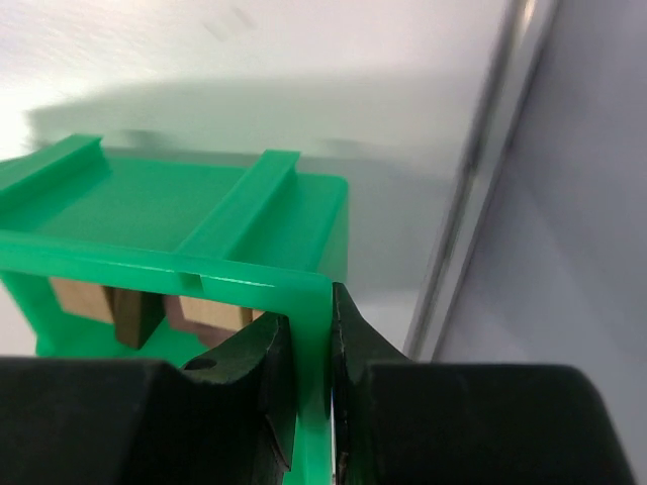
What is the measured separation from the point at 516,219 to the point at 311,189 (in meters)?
0.121

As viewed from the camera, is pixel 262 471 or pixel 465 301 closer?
pixel 262 471

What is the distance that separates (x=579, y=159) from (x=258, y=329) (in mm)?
160

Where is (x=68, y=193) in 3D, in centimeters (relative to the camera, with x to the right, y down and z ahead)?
(-10.6, -1.9, 15.8)

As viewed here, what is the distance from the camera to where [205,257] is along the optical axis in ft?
0.359

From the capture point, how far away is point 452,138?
0.201 m

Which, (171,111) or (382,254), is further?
(382,254)

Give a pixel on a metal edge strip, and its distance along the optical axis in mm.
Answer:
(496,152), 215 mm

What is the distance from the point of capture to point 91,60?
6.91 inches

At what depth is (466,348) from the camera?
0.893 ft

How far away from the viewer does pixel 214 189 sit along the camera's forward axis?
0.166 m

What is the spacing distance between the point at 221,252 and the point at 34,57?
14.4 cm

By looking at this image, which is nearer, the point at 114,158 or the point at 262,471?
the point at 262,471

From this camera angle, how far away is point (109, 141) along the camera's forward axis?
195 mm

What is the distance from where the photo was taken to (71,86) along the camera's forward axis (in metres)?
0.181

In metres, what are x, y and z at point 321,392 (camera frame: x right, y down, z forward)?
(-0.003, 0.045, 0.118)

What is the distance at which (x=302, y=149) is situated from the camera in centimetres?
20.0

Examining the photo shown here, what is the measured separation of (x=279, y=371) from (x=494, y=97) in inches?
7.01
